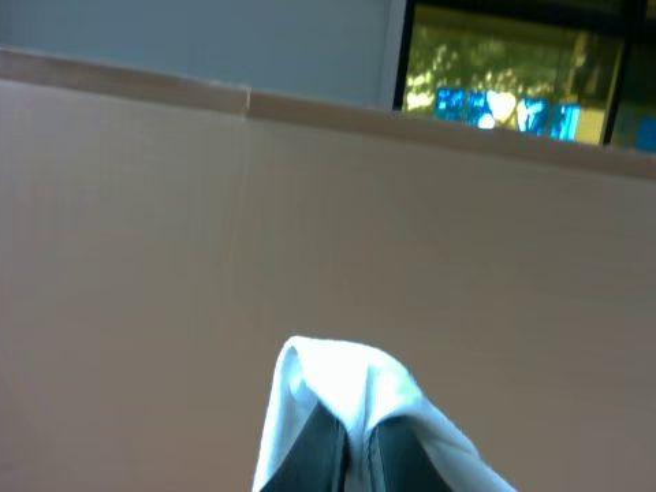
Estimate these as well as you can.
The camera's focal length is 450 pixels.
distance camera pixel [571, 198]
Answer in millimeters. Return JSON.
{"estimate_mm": 512}

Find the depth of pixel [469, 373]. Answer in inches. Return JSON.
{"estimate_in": 22.6}

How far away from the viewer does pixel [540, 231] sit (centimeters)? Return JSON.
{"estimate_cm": 52.3}

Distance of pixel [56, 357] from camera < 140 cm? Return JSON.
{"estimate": true}

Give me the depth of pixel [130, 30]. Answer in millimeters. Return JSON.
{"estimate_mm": 1673}

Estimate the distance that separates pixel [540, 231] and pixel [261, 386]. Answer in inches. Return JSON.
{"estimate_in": 16.0}

